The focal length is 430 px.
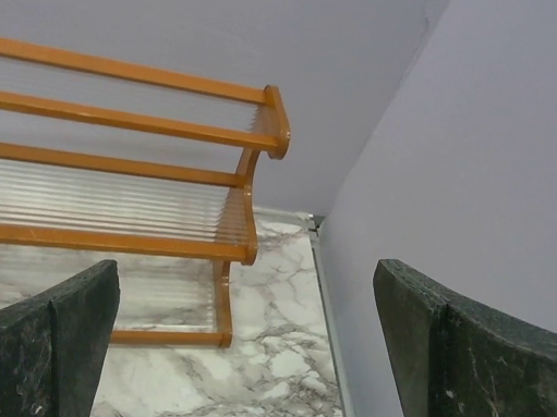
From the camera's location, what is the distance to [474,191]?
48.1 centimetres

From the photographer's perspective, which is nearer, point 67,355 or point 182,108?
point 67,355

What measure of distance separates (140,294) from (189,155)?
21.3 cm

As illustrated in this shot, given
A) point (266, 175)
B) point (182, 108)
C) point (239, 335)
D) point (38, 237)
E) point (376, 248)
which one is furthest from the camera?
point (266, 175)

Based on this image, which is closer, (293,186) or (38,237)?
(38,237)

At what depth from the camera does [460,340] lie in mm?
88

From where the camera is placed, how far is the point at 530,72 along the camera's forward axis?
1.420 ft

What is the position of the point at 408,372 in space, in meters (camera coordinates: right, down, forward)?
(0.035, 0.045, 0.117)

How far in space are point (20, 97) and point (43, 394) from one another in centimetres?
35.4

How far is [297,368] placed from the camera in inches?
23.62

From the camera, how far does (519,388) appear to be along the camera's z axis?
0.068m

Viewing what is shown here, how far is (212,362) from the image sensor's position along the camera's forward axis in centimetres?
56.7

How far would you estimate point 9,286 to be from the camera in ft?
1.786

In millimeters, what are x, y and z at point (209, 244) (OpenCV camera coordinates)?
(-80, 42, 496)

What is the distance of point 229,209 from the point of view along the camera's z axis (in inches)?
23.59

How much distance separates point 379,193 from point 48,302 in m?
0.607

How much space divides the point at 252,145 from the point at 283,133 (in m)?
0.034

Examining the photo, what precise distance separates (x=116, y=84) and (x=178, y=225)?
29.4 cm

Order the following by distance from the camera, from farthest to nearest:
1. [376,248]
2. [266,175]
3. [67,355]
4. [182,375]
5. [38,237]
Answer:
[266,175]
[376,248]
[182,375]
[38,237]
[67,355]

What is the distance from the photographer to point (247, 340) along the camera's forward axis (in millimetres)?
606

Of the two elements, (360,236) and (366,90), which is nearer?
(366,90)

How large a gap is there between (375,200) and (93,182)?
0.461 metres

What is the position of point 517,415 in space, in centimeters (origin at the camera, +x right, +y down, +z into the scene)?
(3.8, 3.3, 6.8)
